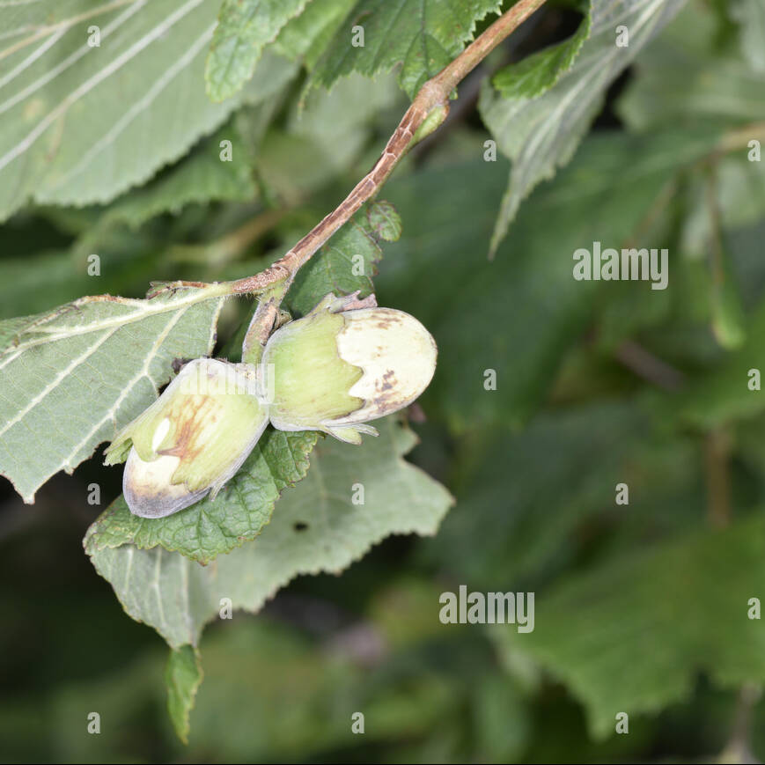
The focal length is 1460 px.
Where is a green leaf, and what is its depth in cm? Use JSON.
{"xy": [9, 405], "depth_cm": 18.3}
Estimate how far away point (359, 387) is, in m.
0.166
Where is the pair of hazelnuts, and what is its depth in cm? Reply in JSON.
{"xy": [274, 392], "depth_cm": 16.8}
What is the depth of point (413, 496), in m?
0.229
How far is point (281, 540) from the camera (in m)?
0.231
